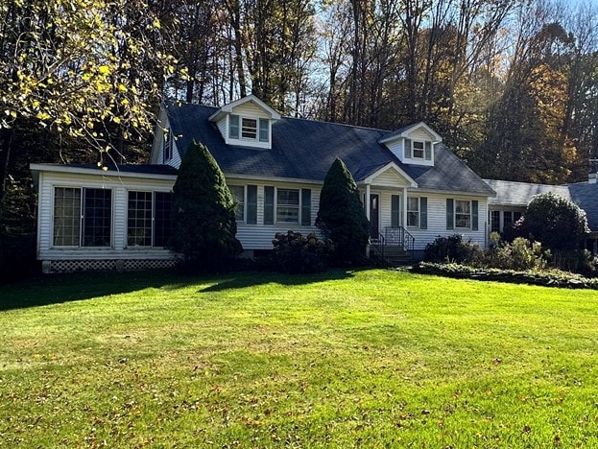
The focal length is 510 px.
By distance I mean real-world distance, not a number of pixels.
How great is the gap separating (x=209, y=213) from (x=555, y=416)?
13797mm

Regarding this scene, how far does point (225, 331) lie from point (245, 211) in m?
11.8

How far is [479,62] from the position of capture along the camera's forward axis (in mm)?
37241

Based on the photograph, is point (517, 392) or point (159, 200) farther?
point (159, 200)

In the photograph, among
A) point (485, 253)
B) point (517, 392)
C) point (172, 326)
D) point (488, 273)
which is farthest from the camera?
point (485, 253)

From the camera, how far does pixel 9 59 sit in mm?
7303

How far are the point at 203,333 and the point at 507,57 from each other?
38.2 meters

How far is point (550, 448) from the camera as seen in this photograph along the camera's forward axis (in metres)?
4.13

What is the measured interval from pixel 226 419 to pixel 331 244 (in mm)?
13769

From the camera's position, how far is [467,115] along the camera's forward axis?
35503 mm

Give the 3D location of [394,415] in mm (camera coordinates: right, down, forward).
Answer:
(963, 1925, 5062)

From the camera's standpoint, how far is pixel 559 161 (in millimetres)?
38641

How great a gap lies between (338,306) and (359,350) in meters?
4.16

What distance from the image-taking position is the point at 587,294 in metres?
14.4

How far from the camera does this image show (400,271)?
18.1 metres

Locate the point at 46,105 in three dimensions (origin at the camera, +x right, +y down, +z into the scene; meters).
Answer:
(-3.06, -1.47, 6.79)

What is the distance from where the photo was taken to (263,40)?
1240 inches

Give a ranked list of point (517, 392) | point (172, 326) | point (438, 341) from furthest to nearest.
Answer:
point (172, 326) → point (438, 341) → point (517, 392)

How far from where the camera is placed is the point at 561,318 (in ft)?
33.4

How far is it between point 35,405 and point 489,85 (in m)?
38.9

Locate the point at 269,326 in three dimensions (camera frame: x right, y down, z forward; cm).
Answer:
(-51, 188, 959)

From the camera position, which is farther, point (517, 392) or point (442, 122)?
point (442, 122)

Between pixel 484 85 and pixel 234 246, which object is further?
pixel 484 85
